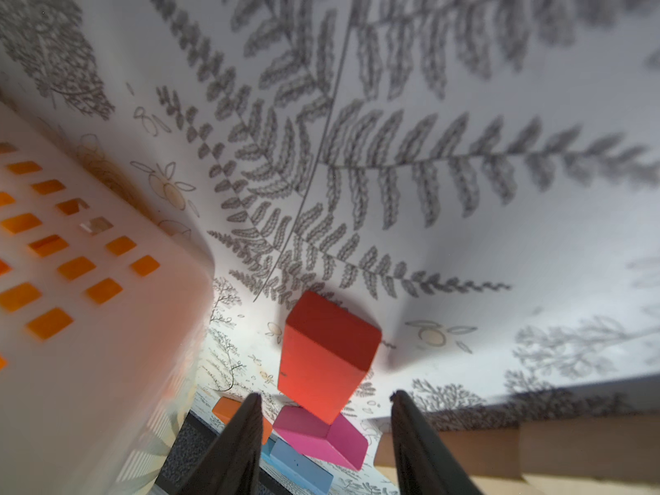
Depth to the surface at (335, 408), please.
~11.5 cm

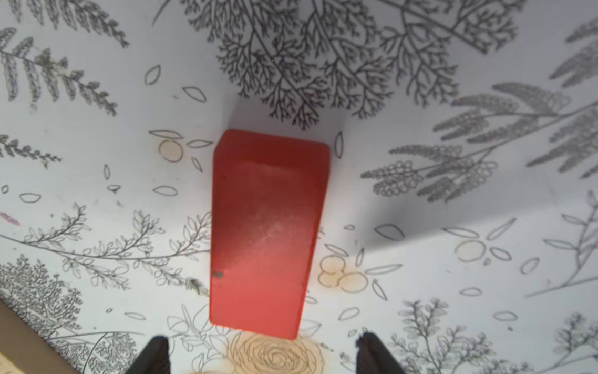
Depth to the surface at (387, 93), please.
~9.4 cm

